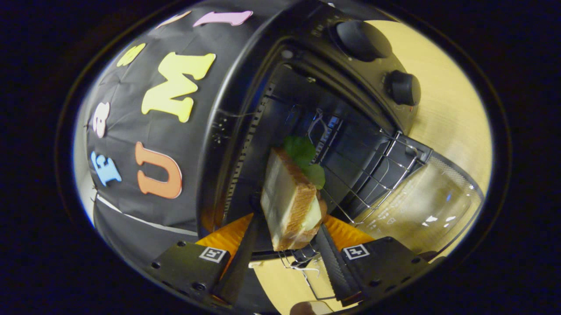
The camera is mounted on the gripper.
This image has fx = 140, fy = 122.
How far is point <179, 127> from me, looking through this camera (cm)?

It's about 46.1 centimeters away.

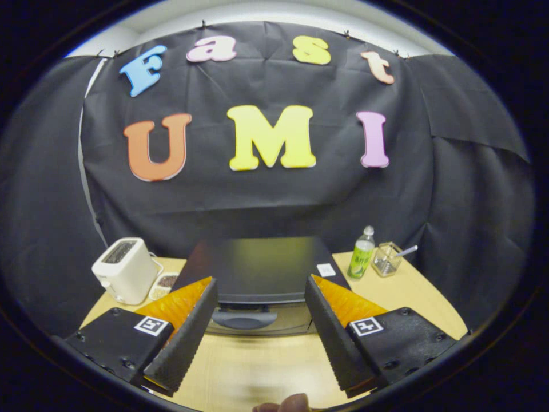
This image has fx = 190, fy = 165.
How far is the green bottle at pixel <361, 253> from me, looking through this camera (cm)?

It's about 46.9 centimeters away.

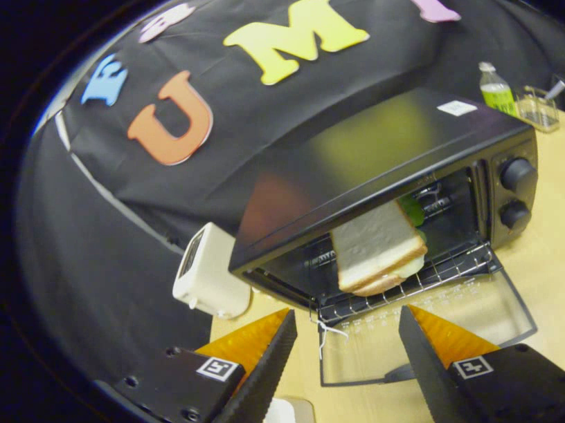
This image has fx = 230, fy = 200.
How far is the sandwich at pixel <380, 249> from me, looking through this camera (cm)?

It's about 21.2 centimeters away.

